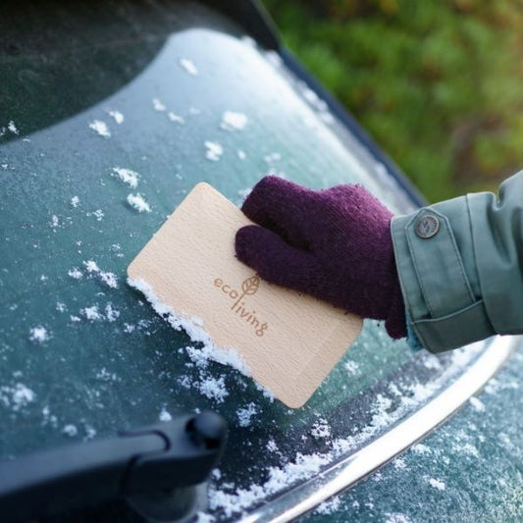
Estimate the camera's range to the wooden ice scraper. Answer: 88.4 cm
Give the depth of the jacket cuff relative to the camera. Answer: 90.7 cm
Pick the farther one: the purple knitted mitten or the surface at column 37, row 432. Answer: the purple knitted mitten
